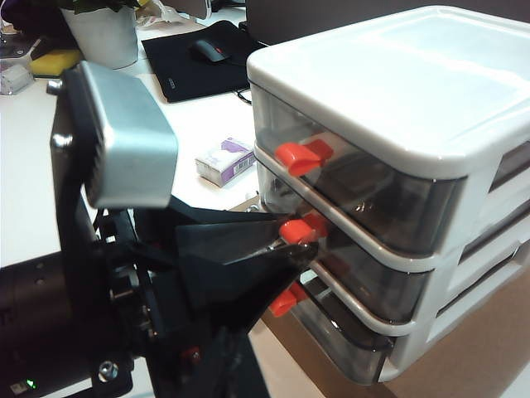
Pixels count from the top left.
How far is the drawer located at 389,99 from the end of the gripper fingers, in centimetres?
12.2
